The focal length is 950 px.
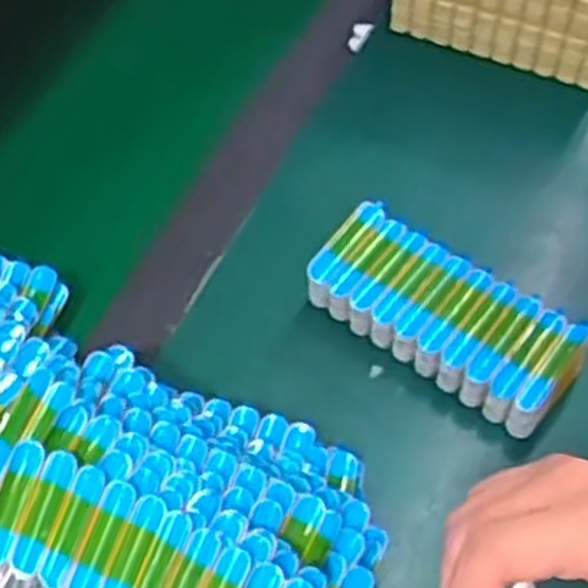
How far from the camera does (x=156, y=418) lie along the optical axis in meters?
0.46

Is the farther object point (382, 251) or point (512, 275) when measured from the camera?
point (512, 275)

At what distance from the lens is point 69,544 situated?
1.414 feet

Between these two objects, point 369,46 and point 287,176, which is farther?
point 369,46

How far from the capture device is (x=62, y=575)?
1.419ft

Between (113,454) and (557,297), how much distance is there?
0.35 meters

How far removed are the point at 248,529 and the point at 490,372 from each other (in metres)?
0.17

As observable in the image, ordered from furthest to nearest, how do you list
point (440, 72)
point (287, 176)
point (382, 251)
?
point (440, 72), point (287, 176), point (382, 251)

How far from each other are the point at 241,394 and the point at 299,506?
0.440ft

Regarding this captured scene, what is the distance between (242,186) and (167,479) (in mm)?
250

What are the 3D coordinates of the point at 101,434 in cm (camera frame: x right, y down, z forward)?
(-9.0, 6.6, 43.9)

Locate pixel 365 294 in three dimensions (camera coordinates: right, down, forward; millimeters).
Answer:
(41, 1, 547)

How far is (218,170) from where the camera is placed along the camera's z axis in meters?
0.63

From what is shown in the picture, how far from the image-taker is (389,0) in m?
0.71

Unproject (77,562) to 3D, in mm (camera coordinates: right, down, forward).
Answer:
(-100, 124, 430)

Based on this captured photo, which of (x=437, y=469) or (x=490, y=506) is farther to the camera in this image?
(x=437, y=469)

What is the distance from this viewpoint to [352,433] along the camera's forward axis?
541 mm

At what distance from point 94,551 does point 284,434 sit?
0.11 meters

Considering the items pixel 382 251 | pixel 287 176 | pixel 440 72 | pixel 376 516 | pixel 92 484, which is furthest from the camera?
pixel 440 72

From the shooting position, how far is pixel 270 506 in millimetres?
426

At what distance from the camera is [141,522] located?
0.42 metres

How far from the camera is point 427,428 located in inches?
21.79

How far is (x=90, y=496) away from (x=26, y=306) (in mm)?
145
